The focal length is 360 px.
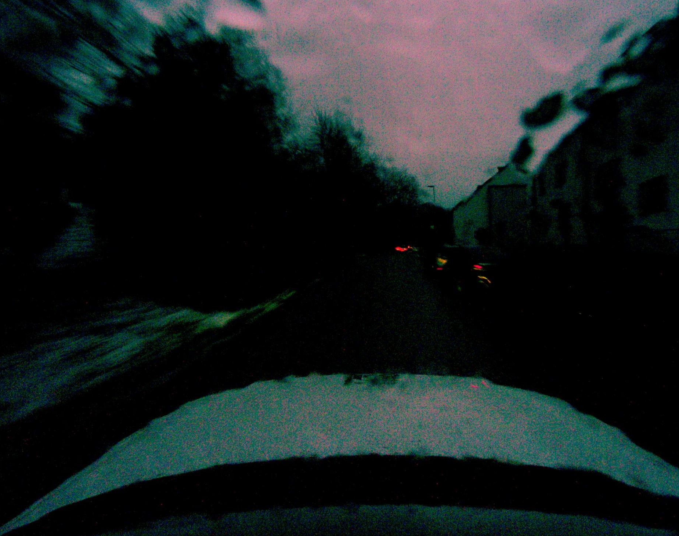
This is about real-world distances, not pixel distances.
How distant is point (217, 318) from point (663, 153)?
17.1 m

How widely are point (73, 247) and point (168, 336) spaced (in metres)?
9.88

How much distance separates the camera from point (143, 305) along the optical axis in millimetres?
7100

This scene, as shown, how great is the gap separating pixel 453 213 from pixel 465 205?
160 cm

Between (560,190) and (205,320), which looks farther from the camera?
(560,190)

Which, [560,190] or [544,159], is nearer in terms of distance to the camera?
[560,190]

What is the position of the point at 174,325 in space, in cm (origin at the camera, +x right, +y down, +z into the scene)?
(-259, 87, 594)

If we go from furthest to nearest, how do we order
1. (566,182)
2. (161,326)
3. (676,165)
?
(566,182) → (676,165) → (161,326)

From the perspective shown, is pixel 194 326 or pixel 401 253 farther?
pixel 401 253

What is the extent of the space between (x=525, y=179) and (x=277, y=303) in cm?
3736

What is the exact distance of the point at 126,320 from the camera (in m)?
6.10

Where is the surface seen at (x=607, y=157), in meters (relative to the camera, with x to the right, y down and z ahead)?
(13.34, -5.42, 16.36)

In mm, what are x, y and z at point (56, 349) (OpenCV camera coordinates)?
(-3655, 1027, 5018)

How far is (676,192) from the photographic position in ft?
40.6

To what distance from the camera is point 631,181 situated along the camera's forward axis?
1481 cm

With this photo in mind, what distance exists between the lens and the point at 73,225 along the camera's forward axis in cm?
1589

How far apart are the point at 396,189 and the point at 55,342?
76.1 ft

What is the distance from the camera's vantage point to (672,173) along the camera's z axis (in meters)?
12.5

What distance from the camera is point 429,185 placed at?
36.8 m

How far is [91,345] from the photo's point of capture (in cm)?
503

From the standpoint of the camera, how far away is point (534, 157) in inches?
974

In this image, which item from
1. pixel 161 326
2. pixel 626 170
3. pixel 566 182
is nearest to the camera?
pixel 161 326

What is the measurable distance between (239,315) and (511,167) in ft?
128
